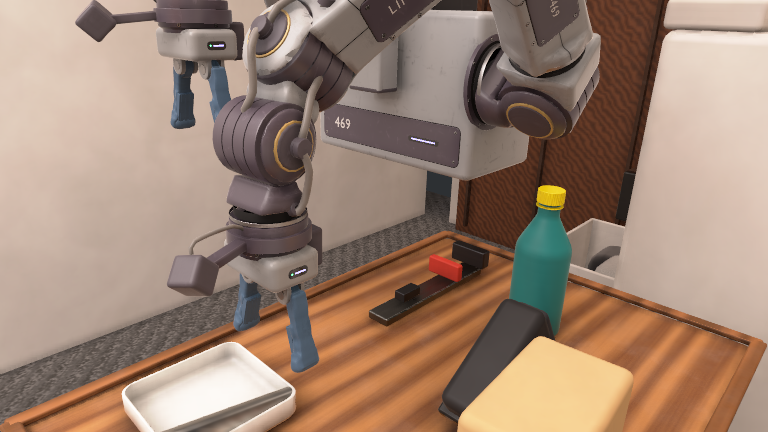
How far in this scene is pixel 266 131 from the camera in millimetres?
377

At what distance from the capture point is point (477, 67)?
0.637m

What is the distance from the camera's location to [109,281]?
82.14 inches

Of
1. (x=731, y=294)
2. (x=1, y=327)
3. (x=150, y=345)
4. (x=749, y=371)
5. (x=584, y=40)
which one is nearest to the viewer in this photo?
(x=584, y=40)

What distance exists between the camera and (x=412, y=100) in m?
0.719

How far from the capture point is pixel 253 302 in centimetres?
48.8

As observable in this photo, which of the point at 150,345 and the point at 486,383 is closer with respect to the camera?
the point at 486,383

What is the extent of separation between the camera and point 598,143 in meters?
2.545

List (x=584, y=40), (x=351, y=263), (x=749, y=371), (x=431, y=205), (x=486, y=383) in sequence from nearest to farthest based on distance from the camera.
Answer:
(x=486, y=383) → (x=584, y=40) → (x=749, y=371) → (x=351, y=263) → (x=431, y=205)

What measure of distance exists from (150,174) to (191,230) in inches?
12.30

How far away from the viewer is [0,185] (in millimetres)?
1737

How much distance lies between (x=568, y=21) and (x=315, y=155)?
224.9cm

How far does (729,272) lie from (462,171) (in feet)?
1.851

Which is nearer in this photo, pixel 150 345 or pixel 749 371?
pixel 749 371

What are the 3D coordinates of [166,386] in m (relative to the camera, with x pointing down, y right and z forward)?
(0.181, -0.231, 0.566)

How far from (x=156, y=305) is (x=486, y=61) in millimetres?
2043

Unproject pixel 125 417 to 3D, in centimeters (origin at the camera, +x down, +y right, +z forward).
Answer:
(20.1, -25.7, 53.1)

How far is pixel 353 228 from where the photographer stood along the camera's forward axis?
3.045m

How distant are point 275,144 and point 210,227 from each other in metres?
2.094

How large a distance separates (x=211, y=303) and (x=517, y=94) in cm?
207.7

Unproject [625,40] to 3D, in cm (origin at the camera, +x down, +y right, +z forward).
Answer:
(-77.4, 106.6, 235.2)

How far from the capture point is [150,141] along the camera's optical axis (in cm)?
205.9

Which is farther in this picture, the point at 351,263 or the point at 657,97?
the point at 351,263
